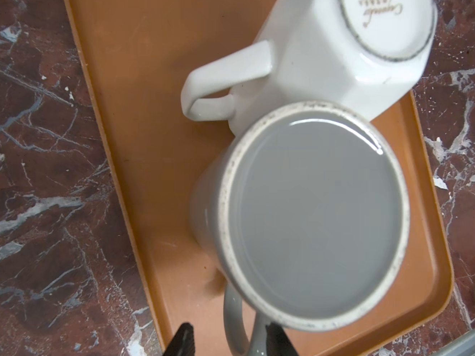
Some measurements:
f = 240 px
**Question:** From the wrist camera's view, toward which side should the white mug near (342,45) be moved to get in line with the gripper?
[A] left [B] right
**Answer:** A

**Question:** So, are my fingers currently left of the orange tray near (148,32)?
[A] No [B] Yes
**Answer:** A

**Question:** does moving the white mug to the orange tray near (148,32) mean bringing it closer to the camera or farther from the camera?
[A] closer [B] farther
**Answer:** B

